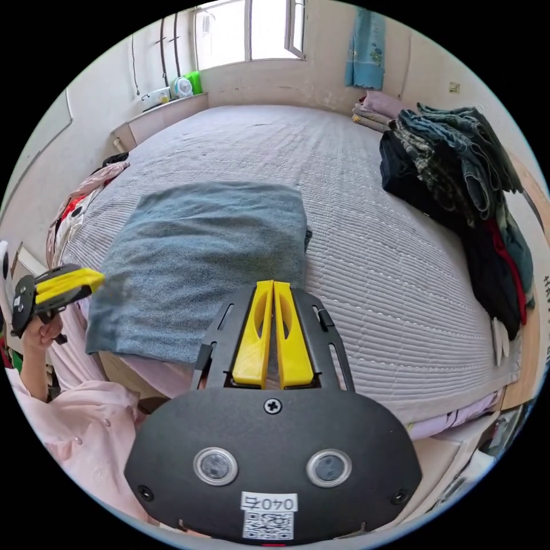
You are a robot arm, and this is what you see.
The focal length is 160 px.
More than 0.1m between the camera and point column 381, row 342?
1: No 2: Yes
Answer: 2
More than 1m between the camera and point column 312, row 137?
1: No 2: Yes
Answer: 1
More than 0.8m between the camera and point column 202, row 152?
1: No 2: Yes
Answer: 1
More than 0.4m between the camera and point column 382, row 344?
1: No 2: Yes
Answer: 1
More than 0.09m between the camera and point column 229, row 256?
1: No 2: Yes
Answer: 2
